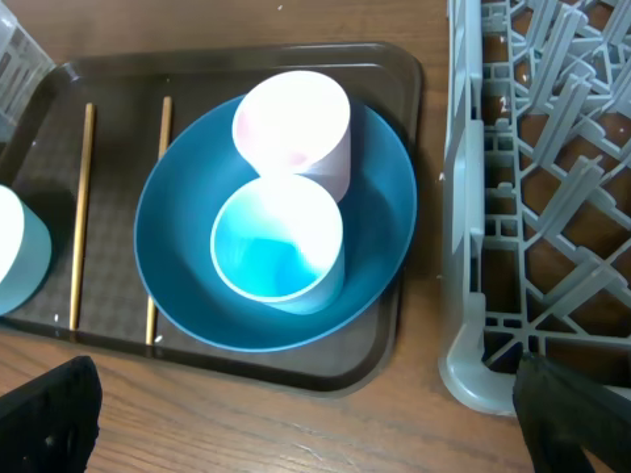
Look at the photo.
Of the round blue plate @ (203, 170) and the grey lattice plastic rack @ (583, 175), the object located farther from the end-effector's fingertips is the round blue plate.
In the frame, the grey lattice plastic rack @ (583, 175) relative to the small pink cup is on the right.
